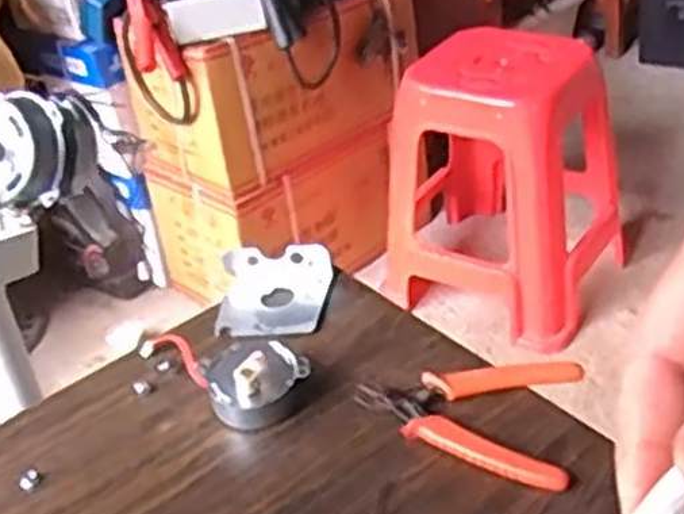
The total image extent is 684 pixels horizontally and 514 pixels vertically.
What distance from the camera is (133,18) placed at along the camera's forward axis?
4.922 feet

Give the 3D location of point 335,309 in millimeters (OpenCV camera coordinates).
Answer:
(-4, 33, 625)

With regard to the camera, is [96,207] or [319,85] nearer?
[319,85]

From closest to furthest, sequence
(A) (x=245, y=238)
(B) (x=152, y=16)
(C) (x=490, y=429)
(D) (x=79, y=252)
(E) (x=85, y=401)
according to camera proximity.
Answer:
(C) (x=490, y=429) < (E) (x=85, y=401) < (B) (x=152, y=16) < (A) (x=245, y=238) < (D) (x=79, y=252)

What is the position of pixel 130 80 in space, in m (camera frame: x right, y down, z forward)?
(-0.346, -0.289, 1.619)

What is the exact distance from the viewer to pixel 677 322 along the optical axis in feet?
0.778

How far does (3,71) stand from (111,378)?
1.280 meters

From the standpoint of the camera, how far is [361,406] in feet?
1.802

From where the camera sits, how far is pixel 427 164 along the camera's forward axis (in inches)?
73.96

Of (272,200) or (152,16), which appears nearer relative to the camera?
(152,16)

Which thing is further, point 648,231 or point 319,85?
point 648,231

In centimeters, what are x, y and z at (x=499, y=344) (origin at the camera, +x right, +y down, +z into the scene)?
(27.8, 15.4, 172.7)

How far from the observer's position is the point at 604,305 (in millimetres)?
1805

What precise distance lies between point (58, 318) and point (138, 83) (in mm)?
466

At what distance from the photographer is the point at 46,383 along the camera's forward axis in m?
1.663

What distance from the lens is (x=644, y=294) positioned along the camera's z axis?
69.43 inches

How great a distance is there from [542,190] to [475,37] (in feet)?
0.982

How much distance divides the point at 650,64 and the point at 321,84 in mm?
1159

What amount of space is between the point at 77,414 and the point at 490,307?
1249 millimetres

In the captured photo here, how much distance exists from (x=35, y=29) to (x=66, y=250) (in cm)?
40.6

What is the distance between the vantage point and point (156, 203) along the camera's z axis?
1.763 m

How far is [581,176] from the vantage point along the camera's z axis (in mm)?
1801

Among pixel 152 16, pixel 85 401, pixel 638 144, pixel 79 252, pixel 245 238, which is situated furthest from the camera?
pixel 638 144
